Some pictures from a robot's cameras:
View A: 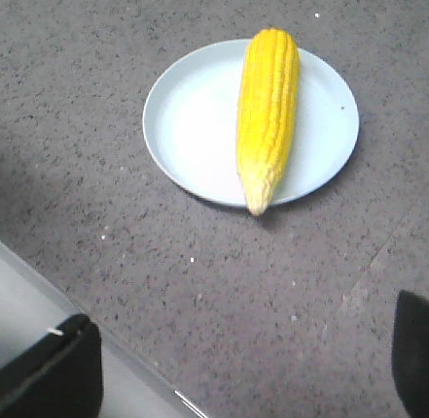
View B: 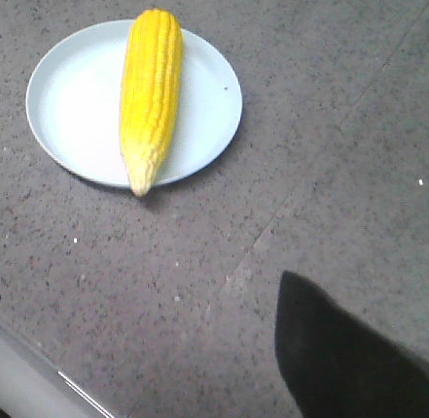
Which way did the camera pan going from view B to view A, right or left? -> left
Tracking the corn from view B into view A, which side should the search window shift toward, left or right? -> right
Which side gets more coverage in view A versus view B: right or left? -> left
